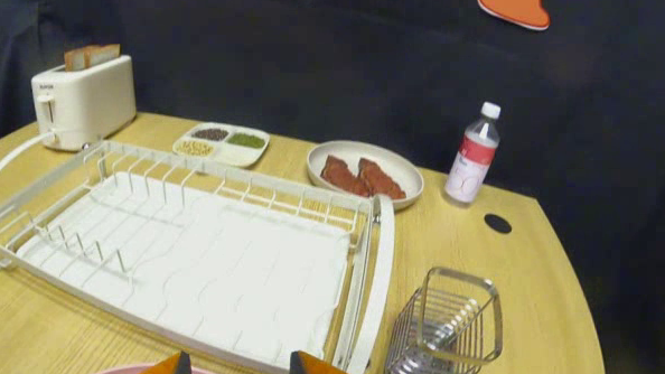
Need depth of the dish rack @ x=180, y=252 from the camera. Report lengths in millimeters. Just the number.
363
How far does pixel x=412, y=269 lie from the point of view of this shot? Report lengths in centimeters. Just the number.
43.2
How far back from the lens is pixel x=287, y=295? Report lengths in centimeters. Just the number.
34.5
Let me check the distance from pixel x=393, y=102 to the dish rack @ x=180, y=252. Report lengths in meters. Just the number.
0.522
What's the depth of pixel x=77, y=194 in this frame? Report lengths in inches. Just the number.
16.1
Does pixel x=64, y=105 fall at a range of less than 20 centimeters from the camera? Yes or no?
no
